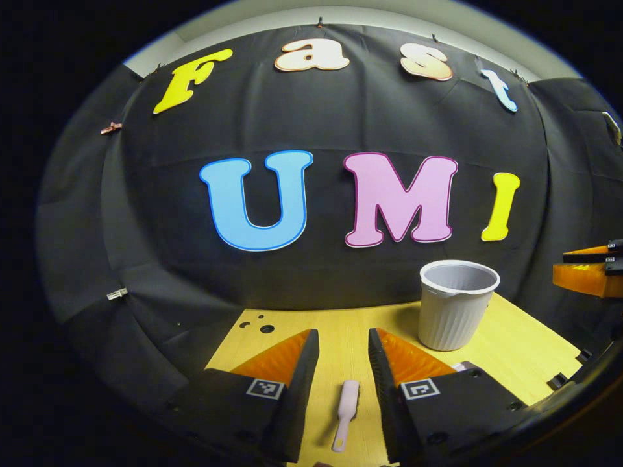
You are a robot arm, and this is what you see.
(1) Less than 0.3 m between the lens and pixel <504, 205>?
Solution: Nope.
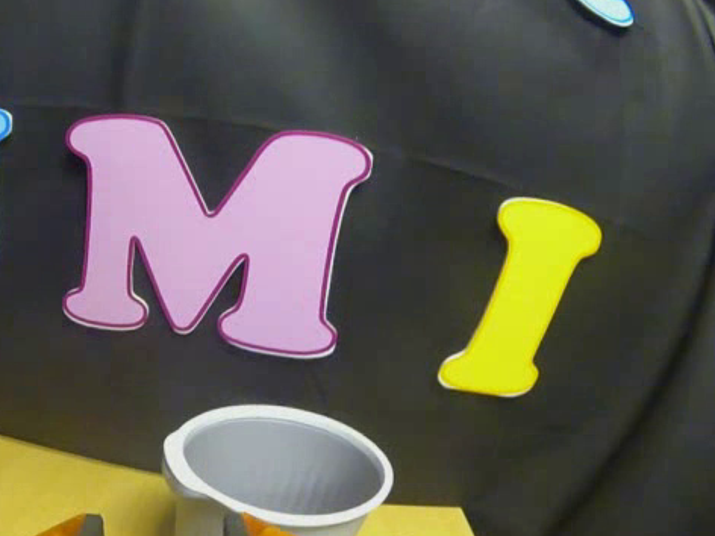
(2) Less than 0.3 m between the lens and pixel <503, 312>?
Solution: Nope.
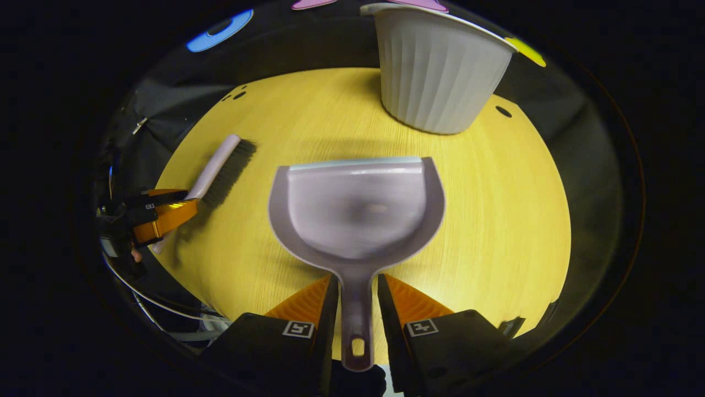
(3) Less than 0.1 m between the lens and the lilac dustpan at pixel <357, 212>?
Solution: Nope.
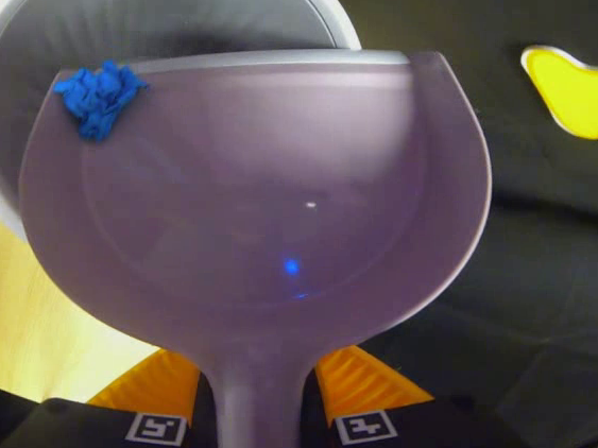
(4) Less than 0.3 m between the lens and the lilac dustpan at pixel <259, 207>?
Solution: Yep.
